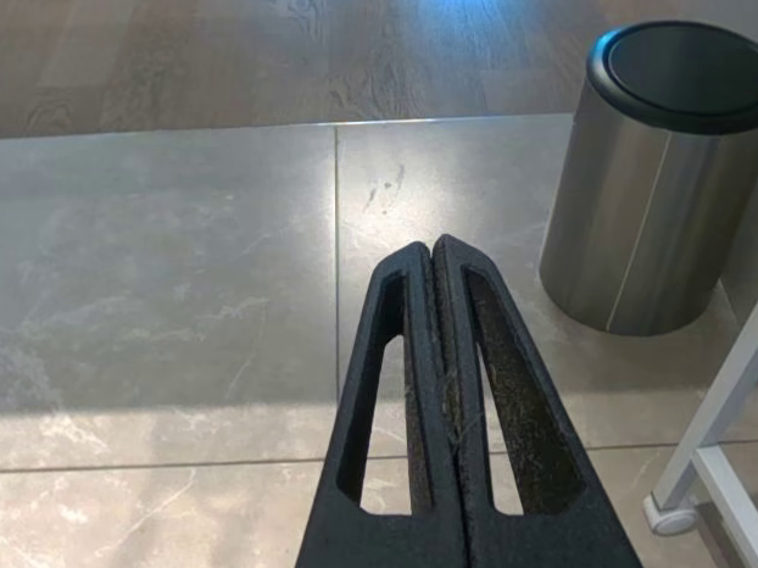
How much does the trash bin at column 684, row 101 measure along its longest side? -> 355 millimeters
the trash bin at column 684, row 101, width -> 194 millimeters
Work out how far the trash bin at column 684, row 101 is from the camera's viewpoint. -> 761 millimeters
